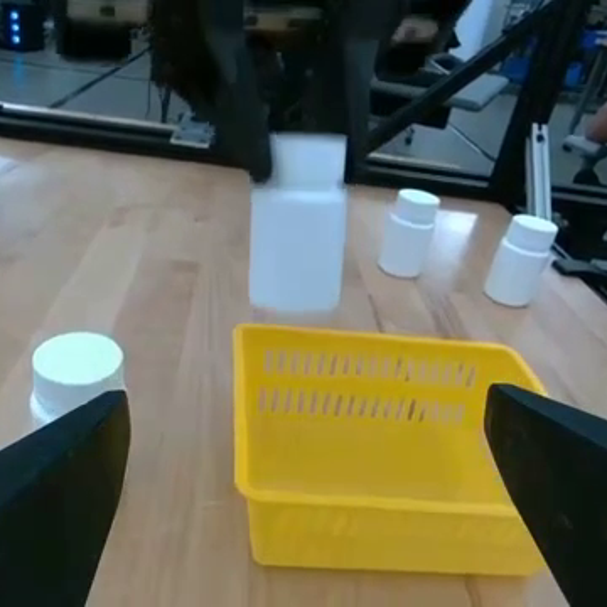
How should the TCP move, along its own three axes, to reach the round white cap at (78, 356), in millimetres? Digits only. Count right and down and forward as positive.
-80, 36, 100
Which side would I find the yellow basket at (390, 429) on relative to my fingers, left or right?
right
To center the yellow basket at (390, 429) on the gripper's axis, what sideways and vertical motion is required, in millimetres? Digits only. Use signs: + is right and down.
66, 112
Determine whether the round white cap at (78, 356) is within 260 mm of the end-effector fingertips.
yes
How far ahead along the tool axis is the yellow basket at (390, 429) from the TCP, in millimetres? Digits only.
169
